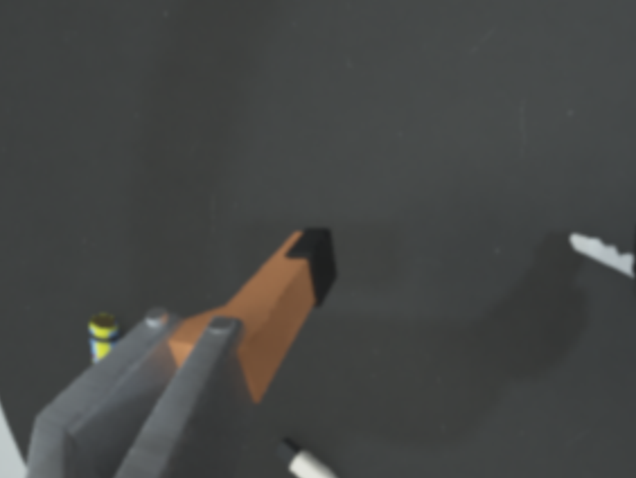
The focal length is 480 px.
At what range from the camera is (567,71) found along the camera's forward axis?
0.139 metres

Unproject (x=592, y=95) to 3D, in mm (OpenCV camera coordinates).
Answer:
(91, -47, 135)

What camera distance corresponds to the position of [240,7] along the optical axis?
0.719ft

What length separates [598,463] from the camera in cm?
15.7

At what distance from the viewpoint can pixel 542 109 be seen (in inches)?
5.76

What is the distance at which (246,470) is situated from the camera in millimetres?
278

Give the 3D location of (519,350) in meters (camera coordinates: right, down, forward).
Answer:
(0.073, 0.045, 0.167)

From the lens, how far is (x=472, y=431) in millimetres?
185

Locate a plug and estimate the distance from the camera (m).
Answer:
(307, 467), 0.233 m

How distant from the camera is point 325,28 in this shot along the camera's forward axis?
0.192 m

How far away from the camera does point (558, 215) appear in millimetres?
150

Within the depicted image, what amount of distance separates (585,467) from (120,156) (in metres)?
0.304
